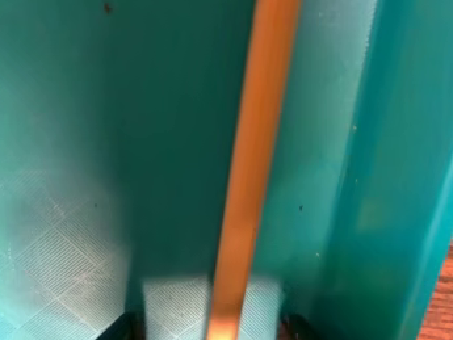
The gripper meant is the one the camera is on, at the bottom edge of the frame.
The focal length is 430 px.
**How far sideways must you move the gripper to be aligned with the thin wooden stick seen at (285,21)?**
Maybe 0.012 m to the right.

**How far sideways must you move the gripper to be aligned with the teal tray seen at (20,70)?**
Maybe 0.034 m to the left.

